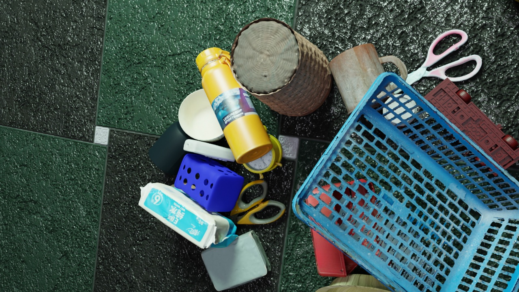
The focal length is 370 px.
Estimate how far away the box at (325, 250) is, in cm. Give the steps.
Edges: (346, 188), (346, 276)
Actual size parallel to the image plane ~ 16.0 cm
Apparent size = 276 - 188 = 88 px
Depth = focal length * actual size / apparent size = 370 * 16.0 / 88 = 67.3 cm
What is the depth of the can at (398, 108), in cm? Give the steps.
Edges: (382, 109), (418, 109)
Actual size parallel to the image plane ~ 6.3 cm
Apparent size = 418 - 382 = 36 px
Depth = focal length * actual size / apparent size = 370 * 6.3 / 36 = 64.8 cm
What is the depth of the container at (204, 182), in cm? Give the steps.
Edges: (178, 169), (237, 199)
Actual size parallel to the image plane ~ 13.9 cm
Apparent size = sqrt((237 - 178)**2 + (199 - 169)**2) = 66 px
Depth = focal length * actual size / apparent size = 370 * 13.9 / 66 = 77.9 cm
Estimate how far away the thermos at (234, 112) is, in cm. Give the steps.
Edges: (207, 48), (257, 158)
Actual size parallel to the image plane ~ 23.7 cm
Apparent size = sqrt((257 - 207)**2 + (158 - 48)**2) = 121 px
Depth = focal length * actual size / apparent size = 370 * 23.7 / 121 = 72.5 cm
